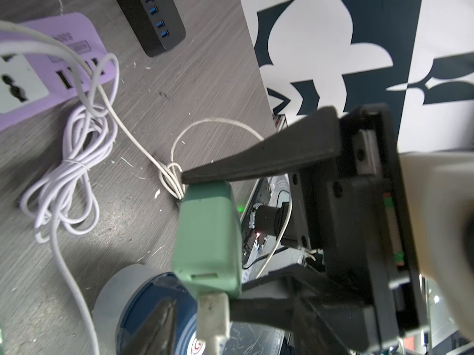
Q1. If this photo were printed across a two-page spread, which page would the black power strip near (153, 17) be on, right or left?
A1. left

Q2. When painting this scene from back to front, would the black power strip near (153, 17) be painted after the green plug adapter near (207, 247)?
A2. no

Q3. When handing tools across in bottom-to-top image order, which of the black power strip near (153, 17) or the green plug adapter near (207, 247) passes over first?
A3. the green plug adapter

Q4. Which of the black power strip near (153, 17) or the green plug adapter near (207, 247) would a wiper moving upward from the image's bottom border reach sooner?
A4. the green plug adapter

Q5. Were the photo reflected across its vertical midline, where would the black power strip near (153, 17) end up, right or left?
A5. right

